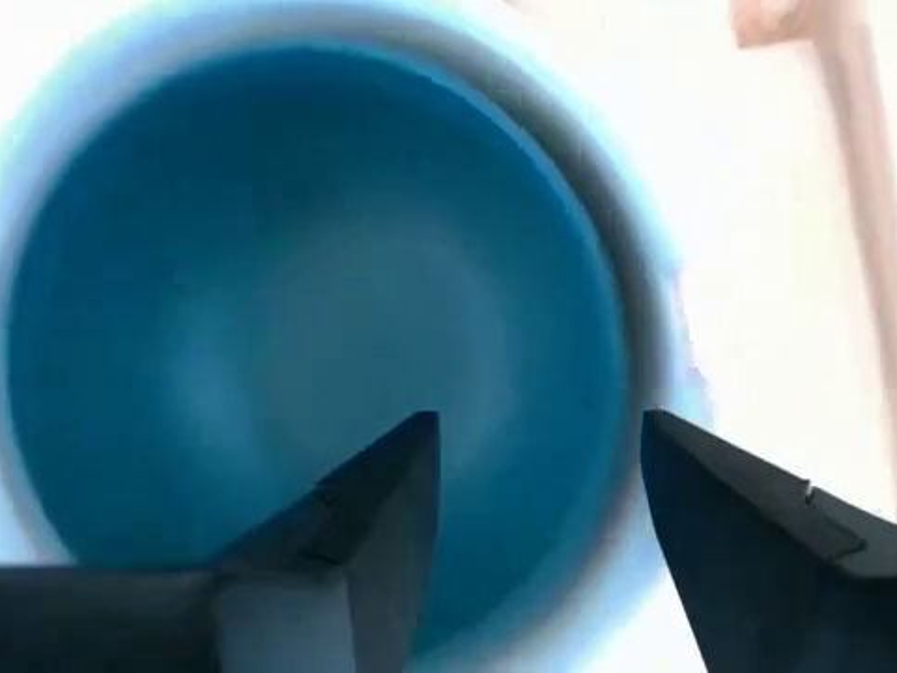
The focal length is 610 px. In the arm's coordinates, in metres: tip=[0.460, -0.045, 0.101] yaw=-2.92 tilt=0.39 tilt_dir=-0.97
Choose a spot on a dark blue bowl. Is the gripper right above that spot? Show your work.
Dark blue bowl: pixel (314, 262)
Where the gripper would land: (564, 388)
Offset right in the picture ≈ -0.079 m
Offset up in the picture ≈ 0.041 m
Picture right, in the arm's axes = (cos(yaw), sin(yaw)) = (cos(-2.92), sin(-2.92)) = (-0.976, -0.220)
Picture up, in the arm's axes = (-sin(yaw), cos(yaw)) = (0.220, -0.976)
Move = offset right × picture right + offset up × picture up = -0.079 × (-0.976, -0.220) + 0.041 × (0.220, -0.976) = (0.086, -0.023) m
Goal = tip + move = (0.460, -0.045) + (0.086, -0.023) = (0.546, -0.068) m
Length of the move = √(0.086² + (-0.023)²) = 0.089 m
Lined up (within 0.02 m)? 0.089 ≥ 0.02, so no
